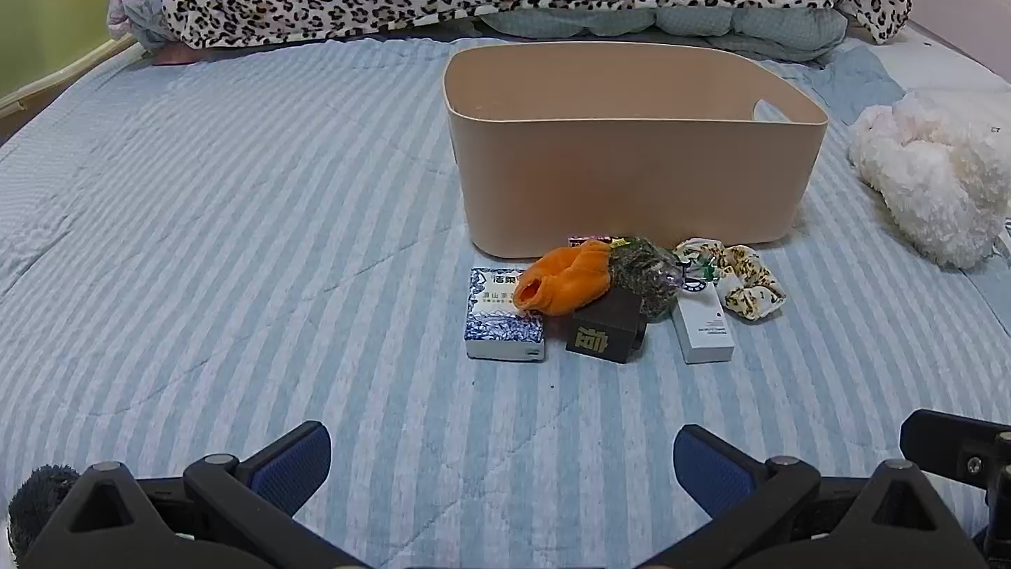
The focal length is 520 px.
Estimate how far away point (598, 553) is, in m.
0.228
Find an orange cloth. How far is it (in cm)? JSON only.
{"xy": [563, 276], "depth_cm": 29.5}
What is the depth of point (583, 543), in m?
0.232
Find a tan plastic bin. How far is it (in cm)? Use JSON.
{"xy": [633, 175], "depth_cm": 32.6}
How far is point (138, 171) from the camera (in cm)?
48.7
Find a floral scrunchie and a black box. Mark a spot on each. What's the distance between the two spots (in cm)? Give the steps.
Floral scrunchie: pixel (749, 280), depth ≈ 33.6 cm
Black box: pixel (605, 332), depth ≈ 29.7 cm
Offset across the image ≈ 11.6 cm
Depth offset = 33.6 − 29.7 = 3.9 cm
Total distance = √(offset across the image² + depth offset²) = √(11.6² + 3.9²) = 12.2 cm
